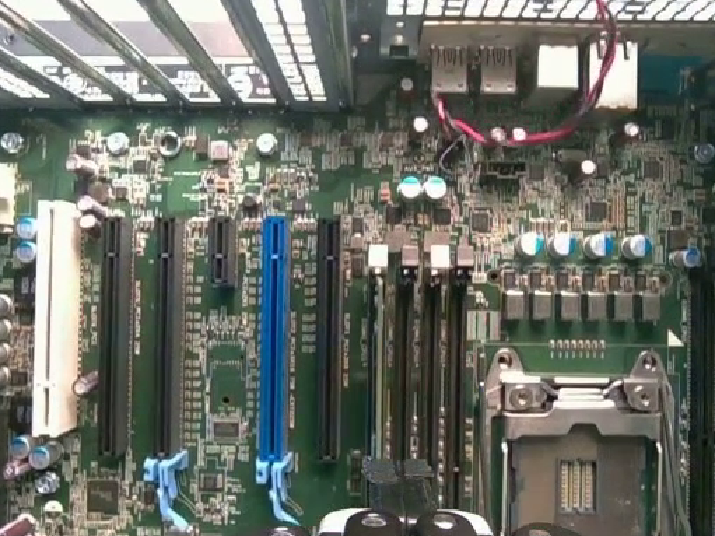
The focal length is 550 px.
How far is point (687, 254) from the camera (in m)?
0.21
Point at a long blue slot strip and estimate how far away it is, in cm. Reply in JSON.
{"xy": [274, 463], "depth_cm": 20.1}
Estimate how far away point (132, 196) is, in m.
0.21
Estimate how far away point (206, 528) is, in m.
0.21
